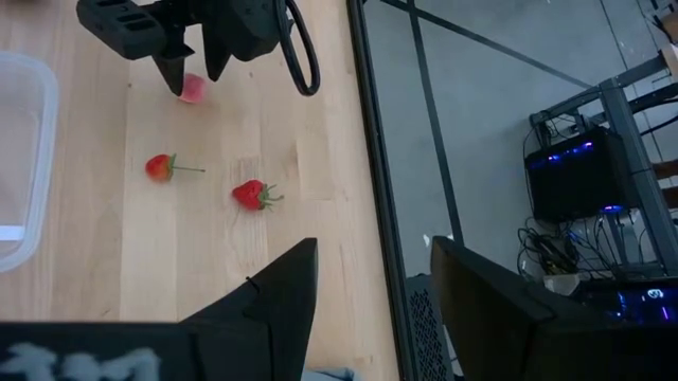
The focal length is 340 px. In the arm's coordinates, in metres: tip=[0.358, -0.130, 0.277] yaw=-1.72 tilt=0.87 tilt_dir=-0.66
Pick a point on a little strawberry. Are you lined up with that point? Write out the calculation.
Little strawberry: at (250, 194)
Where the gripper would land if lowered straight down: (207, 301)
Error right in the picture ≈ 0.025 m
Error up in the picture ≈ 0.109 m
Picture right, in the arm's axes = (cos(yaw), sin(yaw)) = (cos(-1.72), sin(-1.72)) = (-0.149, -0.989)
Picture up, in the arm's axes = (-sin(yaw), cos(yaw)) = (0.989, -0.149)
Move = error right × picture right + error up × picture up = 0.025 × (-0.149, -0.989) + 0.109 × (0.989, -0.149) = (0.104, -0.041) m
Goal = tip + move = (0.358, -0.130) + (0.104, -0.041) = (0.462, -0.171) m
Distance to move = √(0.104² + (-0.041)²) = 0.112 m
Lined up (within 0.02 m)? 0.112 ≥ 0.02, so no
